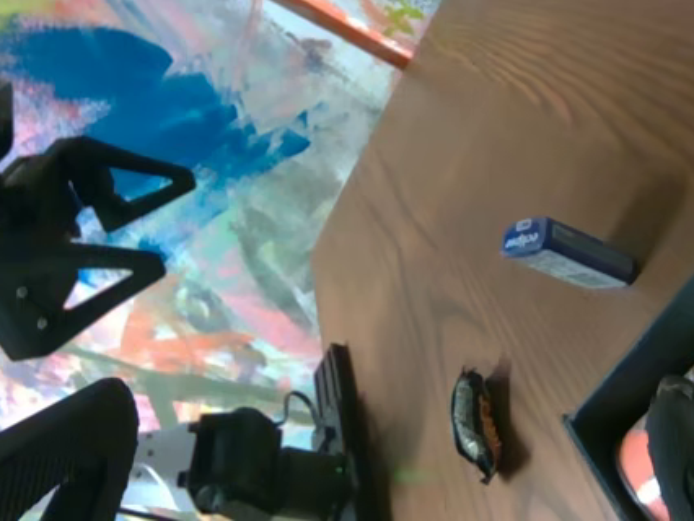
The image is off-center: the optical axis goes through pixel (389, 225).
position of the dark snack wrt camera, x right, y down, z forward, units cm? (6.1, 14.9, 37.0)
Can you work out the 3D position of the small blue Eclipse gum pack relative to the camera? Please use x right, y down, z forward and give the numbers in cm. (9.6, 1.4, 30.8)
